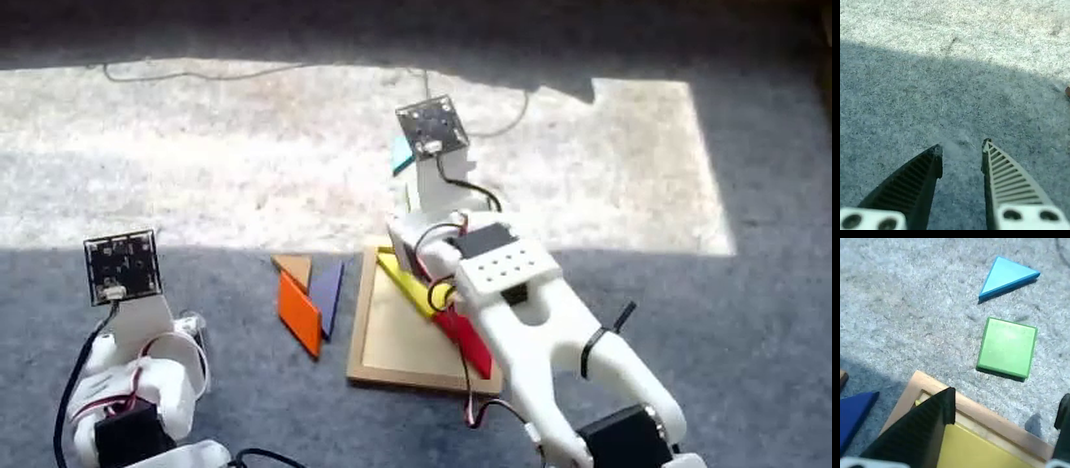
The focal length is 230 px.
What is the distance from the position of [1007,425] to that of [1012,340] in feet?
0.183

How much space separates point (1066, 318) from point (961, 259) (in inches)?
3.49

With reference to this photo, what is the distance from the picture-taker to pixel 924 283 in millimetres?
174

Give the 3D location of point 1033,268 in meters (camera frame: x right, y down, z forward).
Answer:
(0.059, -0.063, 0.167)

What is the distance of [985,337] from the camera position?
0.154 m

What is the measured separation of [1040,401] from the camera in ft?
0.497

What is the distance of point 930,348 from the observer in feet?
0.543

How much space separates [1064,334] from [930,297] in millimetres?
101

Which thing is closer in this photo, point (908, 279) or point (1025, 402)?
point (1025, 402)

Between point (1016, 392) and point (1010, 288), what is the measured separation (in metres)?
0.076

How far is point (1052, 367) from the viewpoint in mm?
154

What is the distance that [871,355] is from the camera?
0.555 ft

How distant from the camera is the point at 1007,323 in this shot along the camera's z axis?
0.154 metres

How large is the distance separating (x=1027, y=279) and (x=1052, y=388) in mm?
78

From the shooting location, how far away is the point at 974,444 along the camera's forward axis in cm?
14.3

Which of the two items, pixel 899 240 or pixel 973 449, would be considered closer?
pixel 973 449

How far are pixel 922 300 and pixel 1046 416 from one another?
12.0 cm

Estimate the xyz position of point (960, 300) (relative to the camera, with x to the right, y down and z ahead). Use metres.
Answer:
(0.004, -0.039, 0.169)

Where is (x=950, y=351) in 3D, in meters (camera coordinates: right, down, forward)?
(-0.003, -0.001, 0.164)

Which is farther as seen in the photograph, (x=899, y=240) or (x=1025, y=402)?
(x=899, y=240)

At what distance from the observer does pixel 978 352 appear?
161mm
